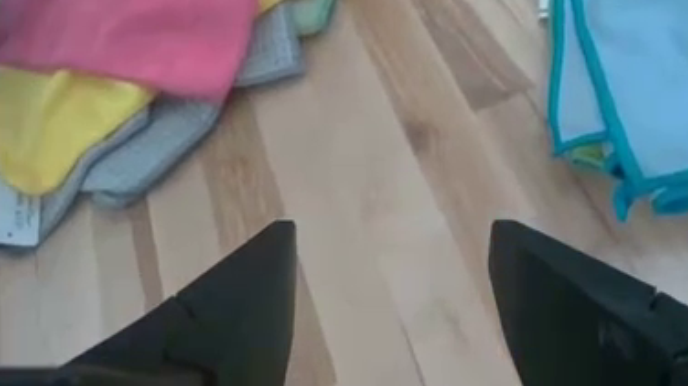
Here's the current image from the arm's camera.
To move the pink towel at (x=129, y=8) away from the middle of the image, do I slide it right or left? left
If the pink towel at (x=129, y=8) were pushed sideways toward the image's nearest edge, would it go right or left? left
